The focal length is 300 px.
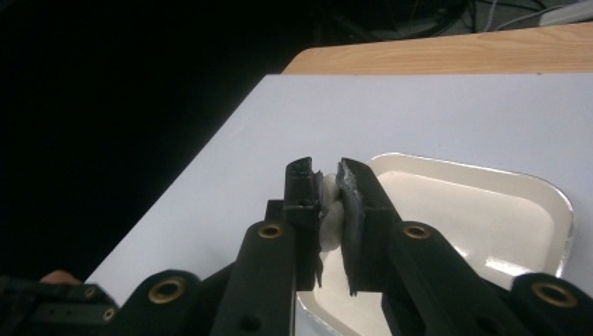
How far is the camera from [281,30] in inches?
46.89

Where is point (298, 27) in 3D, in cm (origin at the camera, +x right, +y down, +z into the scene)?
(1.4, -59.2, 126.6)

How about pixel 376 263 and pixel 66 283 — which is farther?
pixel 66 283

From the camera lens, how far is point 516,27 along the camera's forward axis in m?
1.16

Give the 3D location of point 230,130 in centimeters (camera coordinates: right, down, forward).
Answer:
(-10.4, -6.1, 48.6)

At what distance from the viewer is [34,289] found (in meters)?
0.17

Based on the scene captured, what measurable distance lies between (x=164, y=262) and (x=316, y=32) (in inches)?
49.13

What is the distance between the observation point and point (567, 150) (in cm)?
21.4

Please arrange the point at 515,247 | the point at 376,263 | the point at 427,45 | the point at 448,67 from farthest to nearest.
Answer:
the point at 427,45
the point at 448,67
the point at 515,247
the point at 376,263

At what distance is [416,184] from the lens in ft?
0.84

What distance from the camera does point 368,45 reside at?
0.47m

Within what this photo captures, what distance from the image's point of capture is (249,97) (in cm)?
52.7

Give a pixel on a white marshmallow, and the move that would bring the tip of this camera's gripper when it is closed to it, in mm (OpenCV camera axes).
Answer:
(332, 213), offset (3, 6, -17)

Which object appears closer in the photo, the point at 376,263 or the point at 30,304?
the point at 376,263

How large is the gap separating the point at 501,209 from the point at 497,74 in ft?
0.48

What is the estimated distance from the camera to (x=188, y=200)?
423 millimetres

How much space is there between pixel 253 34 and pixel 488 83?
0.96m

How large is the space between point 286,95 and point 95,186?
574 mm
